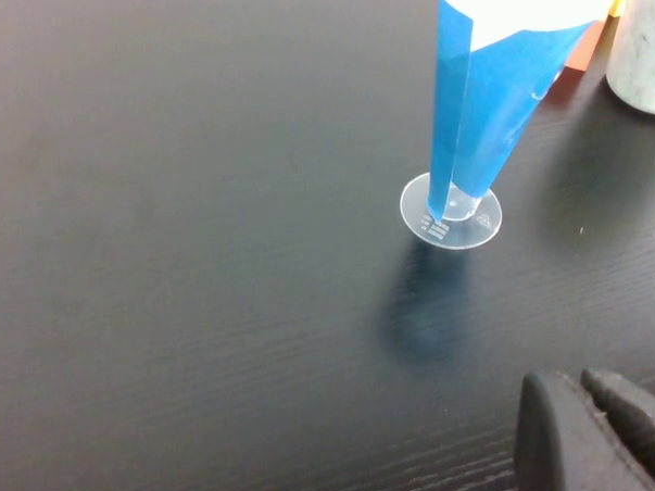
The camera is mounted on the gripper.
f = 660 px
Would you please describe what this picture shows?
A blue and white object stands on a clear round base on a dark tabletop, with a pale rounded object and some orange and yellow items at the top right and dark gripper fingers at the bottom right.
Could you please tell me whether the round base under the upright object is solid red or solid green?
Neither; it's clear and see-through.
Can you estimate how far the point at 494,82 is from the point at 82,165?
226 millimetres
Give the 3D distance separating the point at 123,187 and the point at 229,186.
56 millimetres
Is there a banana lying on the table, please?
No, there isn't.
